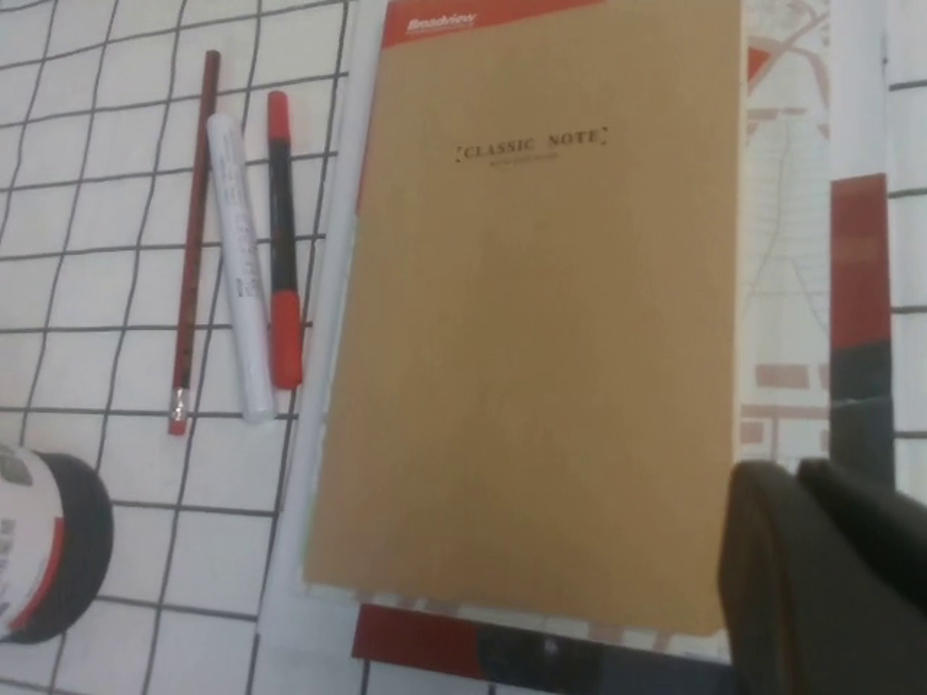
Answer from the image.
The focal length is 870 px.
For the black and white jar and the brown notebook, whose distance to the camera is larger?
the black and white jar
